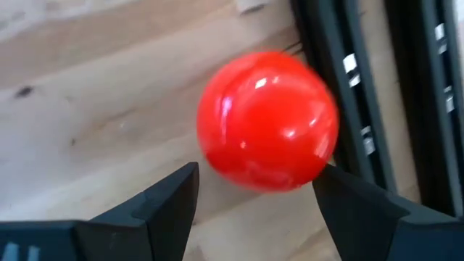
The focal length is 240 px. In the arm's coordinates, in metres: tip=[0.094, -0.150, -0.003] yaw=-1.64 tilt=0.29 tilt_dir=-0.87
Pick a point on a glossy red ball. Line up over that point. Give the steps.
Glossy red ball: pixel (267, 119)
Going straight down, the gripper lands at: (258, 172)
Offset right in the picture ~ -0.005 m, ignoring height (the point only appears right of the landing spot because of the viewpoint)
Offset up in the picture ~ 0.027 m
Picture right, in the arm's axes = (cos(yaw), sin(yaw)) = (cos(-1.64), sin(-1.64)) = (-0.069, -0.998)
Picture up, in the arm's axes = (-sin(yaw), cos(yaw)) = (0.998, -0.069)
Move = offset right * picture right + offset up * picture up = -0.005 * (-0.069, -0.998) + 0.027 * (0.998, -0.069) = (0.027, 0.003) m
Target = tip + move = (0.094, -0.150) + (0.027, 0.003) = (0.121, -0.147) m
Length of the move = sqrt(0.027**2 + 0.003**2) = 0.027 m
Already lined up (within 0.02 m)? 0.027 >= 0.02, so no
